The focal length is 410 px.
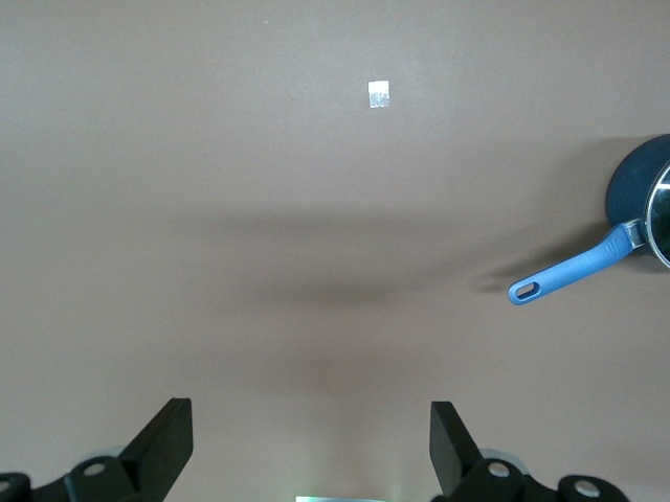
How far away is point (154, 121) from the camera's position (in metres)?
0.52

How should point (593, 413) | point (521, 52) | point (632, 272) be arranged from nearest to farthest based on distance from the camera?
point (521, 52)
point (632, 272)
point (593, 413)

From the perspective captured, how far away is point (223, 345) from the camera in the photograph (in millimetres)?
600

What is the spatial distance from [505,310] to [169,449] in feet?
1.76

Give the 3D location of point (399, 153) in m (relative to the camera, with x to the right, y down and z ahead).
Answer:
(0.079, -0.132, 0.522)

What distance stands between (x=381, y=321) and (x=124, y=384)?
0.41 m

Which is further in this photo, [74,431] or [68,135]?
[74,431]

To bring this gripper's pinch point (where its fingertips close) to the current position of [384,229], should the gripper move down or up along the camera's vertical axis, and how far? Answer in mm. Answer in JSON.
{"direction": "up", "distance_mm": 97}

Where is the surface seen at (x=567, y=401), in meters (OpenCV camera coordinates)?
(0.351, 0.223, 0.615)

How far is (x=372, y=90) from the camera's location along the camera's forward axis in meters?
0.50

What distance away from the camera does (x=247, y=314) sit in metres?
0.59

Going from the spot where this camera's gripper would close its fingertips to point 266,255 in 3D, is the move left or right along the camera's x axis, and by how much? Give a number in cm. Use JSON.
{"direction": "left", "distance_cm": 8.8}

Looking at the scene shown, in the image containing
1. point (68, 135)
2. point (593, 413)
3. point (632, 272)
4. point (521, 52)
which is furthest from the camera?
point (593, 413)

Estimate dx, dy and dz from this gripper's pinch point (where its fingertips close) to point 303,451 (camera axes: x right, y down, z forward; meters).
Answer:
(-0.046, 0.253, 0.484)

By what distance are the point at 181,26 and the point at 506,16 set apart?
1.278 feet

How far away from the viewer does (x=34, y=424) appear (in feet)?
2.11

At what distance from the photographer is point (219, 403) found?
627 millimetres

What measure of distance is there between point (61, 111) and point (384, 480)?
28.23 inches

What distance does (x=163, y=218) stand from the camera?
21.64 inches

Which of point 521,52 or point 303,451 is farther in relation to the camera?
point 303,451

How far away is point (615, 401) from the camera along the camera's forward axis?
613 millimetres

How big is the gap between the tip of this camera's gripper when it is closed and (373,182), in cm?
40.4

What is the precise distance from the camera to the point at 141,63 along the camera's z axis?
0.50 m

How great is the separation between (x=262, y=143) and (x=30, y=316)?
43.1cm

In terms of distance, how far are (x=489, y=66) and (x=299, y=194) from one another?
11.13 inches

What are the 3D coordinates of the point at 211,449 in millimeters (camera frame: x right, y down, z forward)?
(-204, 313, 651)

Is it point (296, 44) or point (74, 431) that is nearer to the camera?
point (296, 44)
